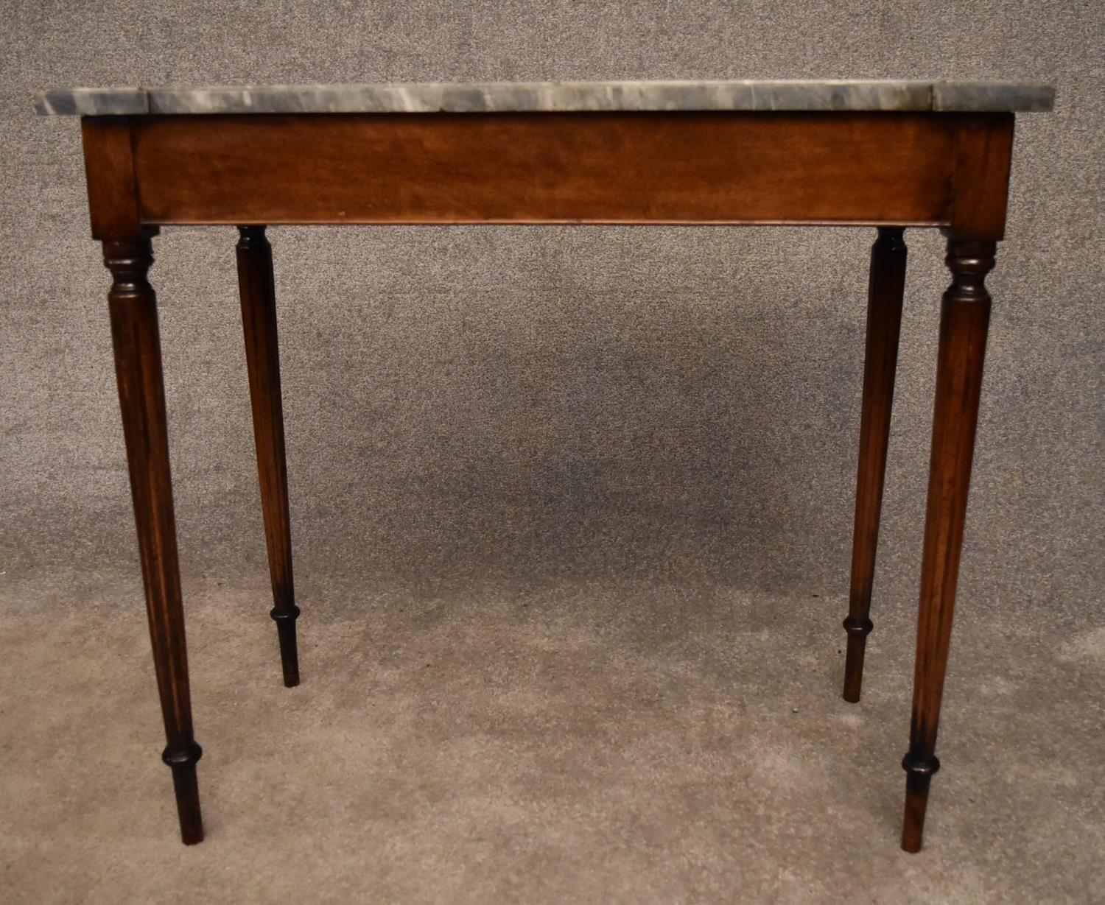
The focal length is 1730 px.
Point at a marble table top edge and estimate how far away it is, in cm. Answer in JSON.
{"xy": [545, 95], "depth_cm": 151.7}
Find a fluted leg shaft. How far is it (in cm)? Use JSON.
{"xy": [946, 509], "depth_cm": 163.6}
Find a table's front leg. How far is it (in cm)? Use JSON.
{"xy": [152, 507], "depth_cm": 165.9}
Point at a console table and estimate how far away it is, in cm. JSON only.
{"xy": [554, 181], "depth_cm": 156.2}
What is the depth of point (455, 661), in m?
2.18
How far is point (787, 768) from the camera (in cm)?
189.5
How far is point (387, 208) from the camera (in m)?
1.58
